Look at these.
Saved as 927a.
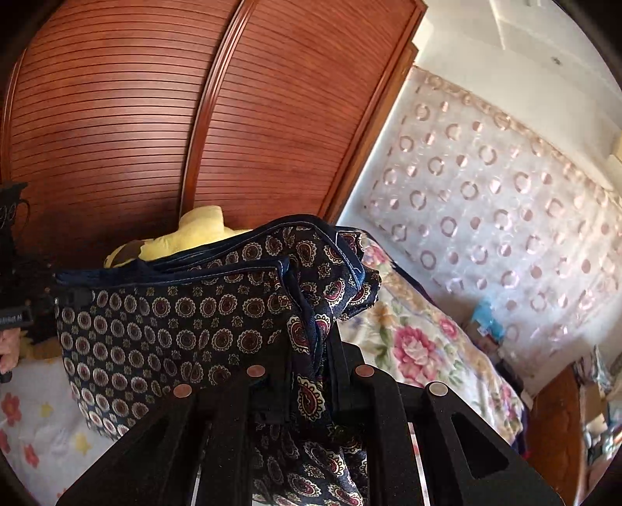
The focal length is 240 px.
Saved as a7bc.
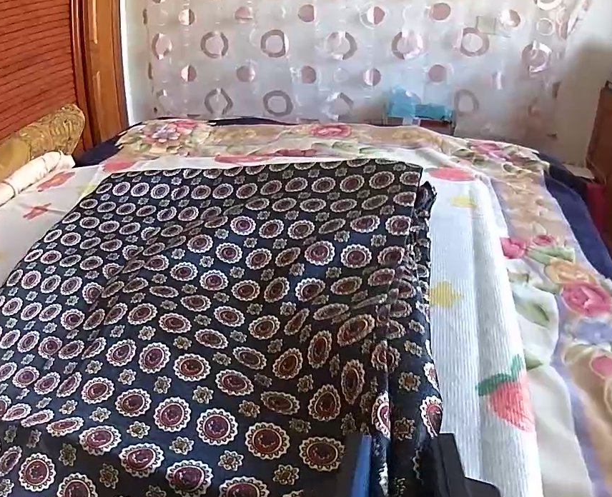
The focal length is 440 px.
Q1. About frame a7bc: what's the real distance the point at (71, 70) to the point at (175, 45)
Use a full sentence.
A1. The direct distance between the point at (71, 70) and the point at (175, 45) works out to 0.961 meters.

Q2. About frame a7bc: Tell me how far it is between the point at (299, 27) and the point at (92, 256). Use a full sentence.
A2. The distance from the point at (299, 27) to the point at (92, 256) is 1.922 meters.

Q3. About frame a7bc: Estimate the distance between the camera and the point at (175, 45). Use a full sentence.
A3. In camera coordinates, the point at (175, 45) has a depth of 2.050 meters.

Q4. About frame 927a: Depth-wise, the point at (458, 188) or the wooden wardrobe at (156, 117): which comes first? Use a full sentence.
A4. Between the wooden wardrobe at (156, 117) and the point at (458, 188), the nearer to the camera turns out to be the wooden wardrobe at (156, 117).

